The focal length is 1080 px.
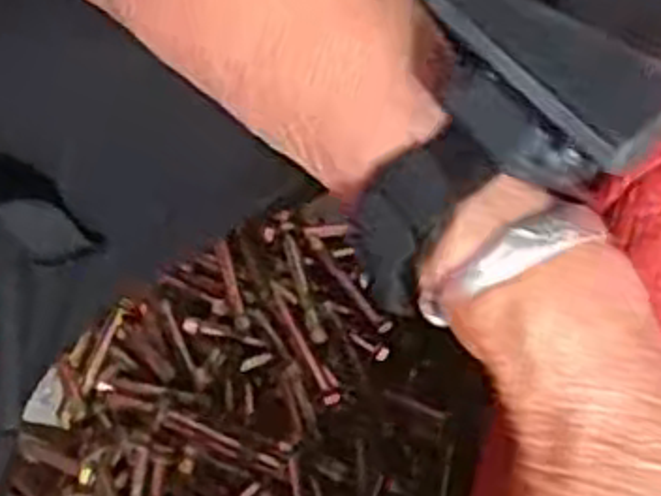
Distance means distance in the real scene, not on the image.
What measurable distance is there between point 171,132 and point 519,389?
189 mm

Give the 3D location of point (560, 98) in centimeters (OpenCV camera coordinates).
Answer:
(5.7, -3.7, 26.0)

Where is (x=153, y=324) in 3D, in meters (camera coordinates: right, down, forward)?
(-0.127, 0.054, 0.807)

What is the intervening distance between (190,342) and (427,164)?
51.7 centimetres

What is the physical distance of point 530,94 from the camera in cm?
26.4

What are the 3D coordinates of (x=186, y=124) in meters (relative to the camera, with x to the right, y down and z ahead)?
(-0.053, -0.046, 0.408)

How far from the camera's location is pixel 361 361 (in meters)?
0.726

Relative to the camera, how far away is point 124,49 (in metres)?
0.396

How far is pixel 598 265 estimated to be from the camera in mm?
283

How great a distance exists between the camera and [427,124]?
0.948 feet

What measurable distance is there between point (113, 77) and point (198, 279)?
42.0 cm

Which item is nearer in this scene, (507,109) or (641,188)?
(507,109)

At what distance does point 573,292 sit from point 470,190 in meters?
0.038

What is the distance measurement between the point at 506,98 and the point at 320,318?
0.478m

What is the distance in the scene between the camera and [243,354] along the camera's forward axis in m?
0.755

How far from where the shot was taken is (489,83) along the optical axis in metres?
0.269

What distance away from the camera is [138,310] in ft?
2.630

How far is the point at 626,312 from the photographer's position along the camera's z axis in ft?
0.917

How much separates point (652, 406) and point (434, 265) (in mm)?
66
